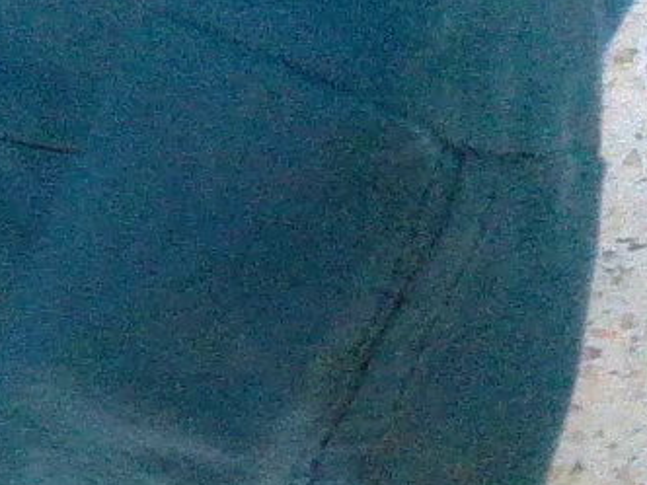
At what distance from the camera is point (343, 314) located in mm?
97

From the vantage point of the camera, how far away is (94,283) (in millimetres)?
94

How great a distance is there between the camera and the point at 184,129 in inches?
3.69

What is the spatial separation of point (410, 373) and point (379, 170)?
0.088ft

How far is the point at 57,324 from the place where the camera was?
94 mm

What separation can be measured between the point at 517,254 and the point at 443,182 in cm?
1.5

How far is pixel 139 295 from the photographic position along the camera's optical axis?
0.094 m

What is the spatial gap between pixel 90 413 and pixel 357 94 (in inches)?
2.04

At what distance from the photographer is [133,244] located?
0.308ft

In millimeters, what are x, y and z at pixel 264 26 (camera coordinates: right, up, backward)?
(-7, 26, -94)

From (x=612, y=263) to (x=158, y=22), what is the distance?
0.067m

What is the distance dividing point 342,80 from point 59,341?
0.047 meters

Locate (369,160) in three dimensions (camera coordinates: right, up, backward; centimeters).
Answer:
(0.5, 1.0, -9.4)

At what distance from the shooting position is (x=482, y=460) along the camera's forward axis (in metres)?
0.105

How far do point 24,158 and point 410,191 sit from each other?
4.8 cm

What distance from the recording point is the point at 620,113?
0.348 ft

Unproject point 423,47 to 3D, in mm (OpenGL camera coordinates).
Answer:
(11, 23, -94)

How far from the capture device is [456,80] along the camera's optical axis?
96mm
